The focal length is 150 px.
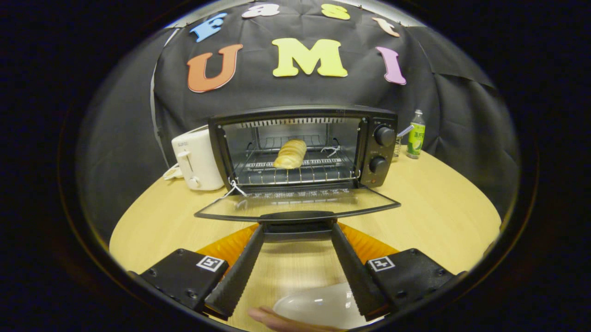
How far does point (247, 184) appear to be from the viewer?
0.28 meters

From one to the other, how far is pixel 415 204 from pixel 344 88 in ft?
1.92

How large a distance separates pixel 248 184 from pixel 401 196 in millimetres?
326

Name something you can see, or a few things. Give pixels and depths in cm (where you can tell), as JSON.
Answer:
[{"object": "black toaster oven", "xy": [379, 152], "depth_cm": 24.1}, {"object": "white plate", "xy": [318, 306]}, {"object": "white pop-up toaster", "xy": [196, 159], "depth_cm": 26.8}, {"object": "green bottle", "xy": [416, 136], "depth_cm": 39.4}, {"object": "golden bread roll", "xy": [291, 154]}, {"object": "orange mat", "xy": [226, 246], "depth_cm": 9.4}]

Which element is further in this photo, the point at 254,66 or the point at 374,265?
the point at 254,66

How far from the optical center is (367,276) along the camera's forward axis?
0.187ft

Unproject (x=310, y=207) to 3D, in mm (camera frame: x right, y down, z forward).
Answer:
(21, 74, 271)

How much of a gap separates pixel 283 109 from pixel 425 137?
0.95m

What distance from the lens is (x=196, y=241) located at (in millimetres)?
188

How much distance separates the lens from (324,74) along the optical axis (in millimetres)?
521

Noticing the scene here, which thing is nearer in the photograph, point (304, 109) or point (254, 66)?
point (304, 109)

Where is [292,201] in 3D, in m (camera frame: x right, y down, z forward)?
(-0.012, 0.065, 0.286)

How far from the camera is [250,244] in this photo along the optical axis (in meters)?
0.10

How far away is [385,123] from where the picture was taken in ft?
0.70

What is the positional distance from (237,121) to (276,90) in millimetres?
450

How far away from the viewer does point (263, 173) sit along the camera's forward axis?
32.4 cm

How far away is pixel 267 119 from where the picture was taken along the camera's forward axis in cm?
20.7

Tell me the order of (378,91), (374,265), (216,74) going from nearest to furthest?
(374,265) < (216,74) < (378,91)
